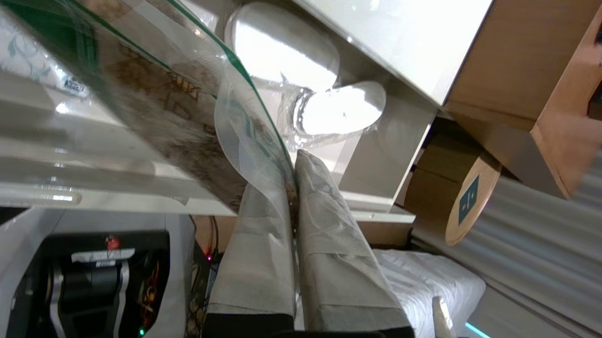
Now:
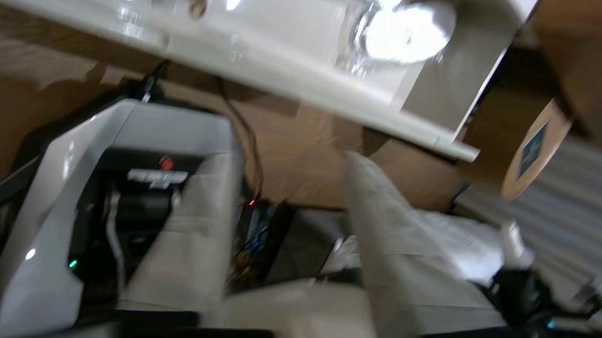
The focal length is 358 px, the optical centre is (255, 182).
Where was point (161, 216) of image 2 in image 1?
[110, 290]
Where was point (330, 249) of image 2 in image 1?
hidden
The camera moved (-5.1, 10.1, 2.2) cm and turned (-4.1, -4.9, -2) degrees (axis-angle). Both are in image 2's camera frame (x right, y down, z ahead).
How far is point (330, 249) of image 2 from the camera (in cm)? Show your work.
Same point in image 1: hidden, so can't triangulate
Depth by eye: about 119.1 cm
